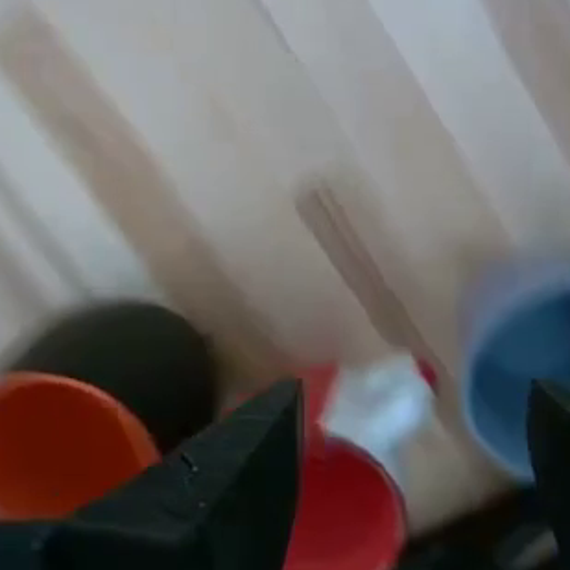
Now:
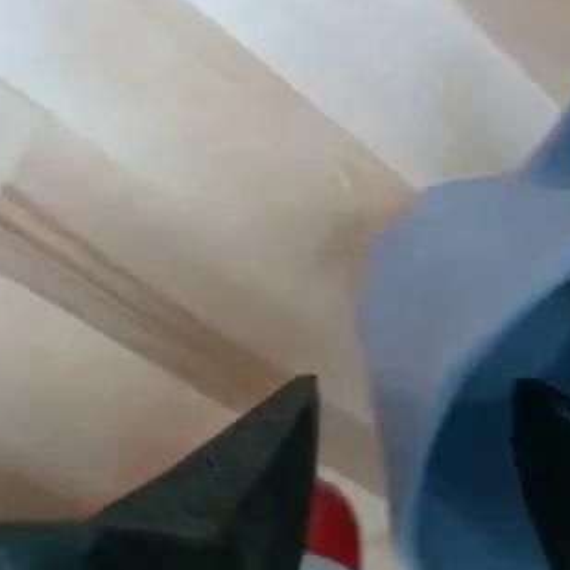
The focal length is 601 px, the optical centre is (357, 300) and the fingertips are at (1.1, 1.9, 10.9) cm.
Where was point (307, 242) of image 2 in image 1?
[448, 254]
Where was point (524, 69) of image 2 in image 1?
out of view
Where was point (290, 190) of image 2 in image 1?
[450, 226]
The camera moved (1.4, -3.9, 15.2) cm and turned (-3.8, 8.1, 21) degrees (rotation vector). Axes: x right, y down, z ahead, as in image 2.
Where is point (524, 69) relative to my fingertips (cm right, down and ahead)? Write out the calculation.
In image 1: out of view, so can't triangulate
Depth ≈ 16.8 cm
Right of the camera = (x − centre x) × depth / focal length = (524 − 357) × 16.8 / 601 = 4.7 cm
Down from the camera = (y − centre y) × depth / focal length = (69 − 300) × 16.8 / 601 = -6.5 cm
Offset = (right, down, depth) − fingertips = (4.7, -6.5, 16.8) − (1.1, 1.9, 10.9) = (3.6, -8.4, 5.9) cm
Between the fingers? no
